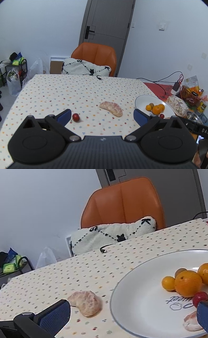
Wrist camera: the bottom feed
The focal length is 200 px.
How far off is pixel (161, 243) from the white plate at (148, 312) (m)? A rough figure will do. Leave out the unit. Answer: 0.26
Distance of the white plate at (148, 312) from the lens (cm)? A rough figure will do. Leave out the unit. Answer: 29
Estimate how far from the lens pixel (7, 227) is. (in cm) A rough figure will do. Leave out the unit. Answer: 197
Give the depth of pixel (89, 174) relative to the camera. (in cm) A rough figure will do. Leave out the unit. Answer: 172
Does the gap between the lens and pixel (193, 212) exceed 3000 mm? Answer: nope
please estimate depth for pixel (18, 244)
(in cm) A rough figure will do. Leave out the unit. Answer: 204
